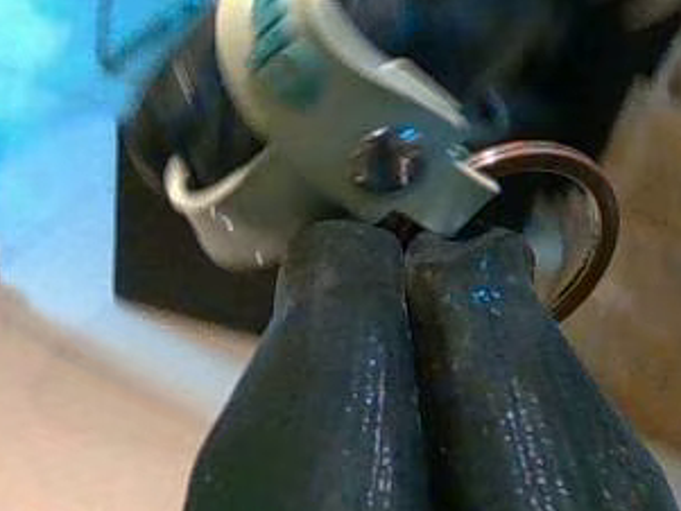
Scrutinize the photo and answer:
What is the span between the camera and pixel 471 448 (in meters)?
0.065

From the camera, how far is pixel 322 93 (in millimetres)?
122

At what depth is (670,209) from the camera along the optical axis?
1053mm

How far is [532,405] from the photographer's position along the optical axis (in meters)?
0.066

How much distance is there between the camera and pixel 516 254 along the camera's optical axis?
0.291 feet

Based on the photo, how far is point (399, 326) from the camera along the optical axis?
0.076 meters

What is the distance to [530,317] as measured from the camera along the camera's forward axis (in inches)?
3.00

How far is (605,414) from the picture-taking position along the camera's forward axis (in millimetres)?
69

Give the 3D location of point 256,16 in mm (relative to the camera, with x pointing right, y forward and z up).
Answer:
(-11, 123, 32)
